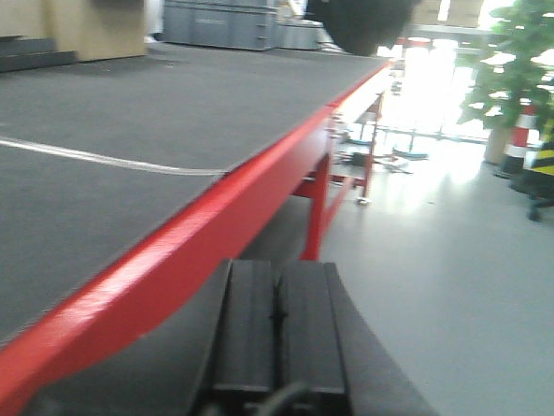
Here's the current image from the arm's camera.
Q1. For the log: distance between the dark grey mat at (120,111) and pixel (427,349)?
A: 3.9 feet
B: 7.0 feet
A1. A

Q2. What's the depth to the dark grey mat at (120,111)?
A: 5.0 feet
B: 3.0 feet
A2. B

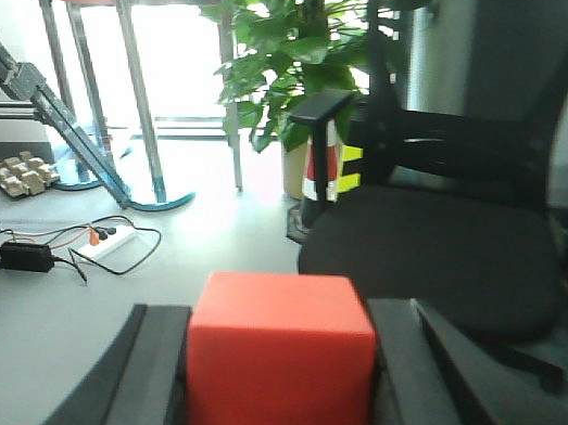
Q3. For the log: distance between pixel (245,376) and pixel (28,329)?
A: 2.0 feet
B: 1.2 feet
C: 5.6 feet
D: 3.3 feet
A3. C

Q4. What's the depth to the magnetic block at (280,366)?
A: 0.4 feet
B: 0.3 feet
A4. B

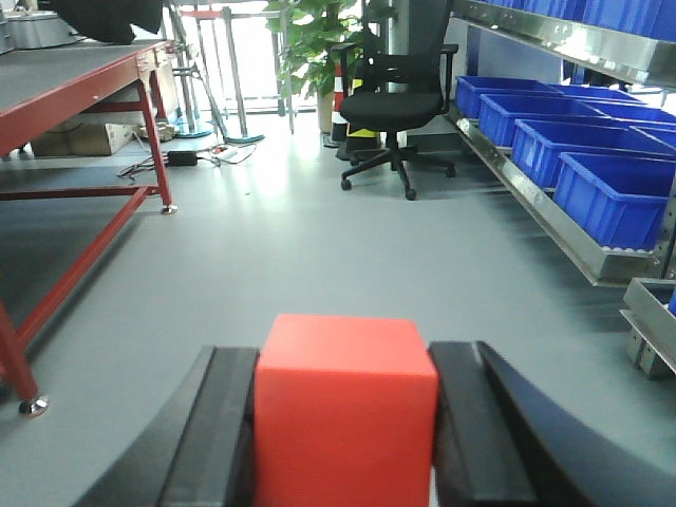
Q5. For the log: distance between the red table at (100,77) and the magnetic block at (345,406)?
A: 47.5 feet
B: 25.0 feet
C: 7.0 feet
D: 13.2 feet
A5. C

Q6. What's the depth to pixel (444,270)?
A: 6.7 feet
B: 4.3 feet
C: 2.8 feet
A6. A

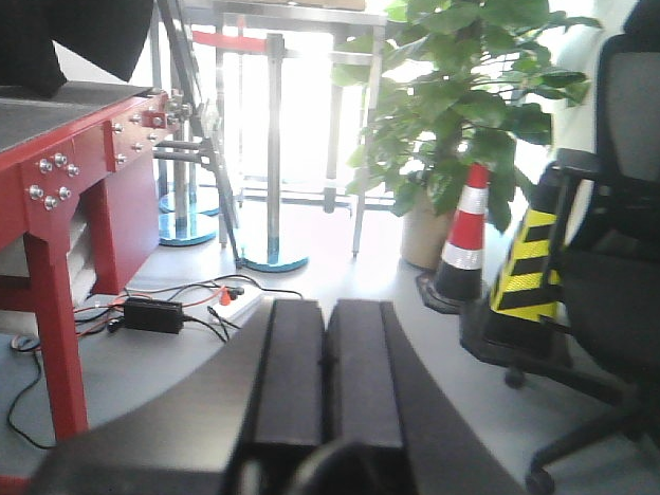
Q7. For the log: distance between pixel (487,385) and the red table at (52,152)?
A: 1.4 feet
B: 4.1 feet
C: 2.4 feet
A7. B

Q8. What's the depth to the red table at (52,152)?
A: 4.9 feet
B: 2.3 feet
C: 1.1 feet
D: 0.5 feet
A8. B

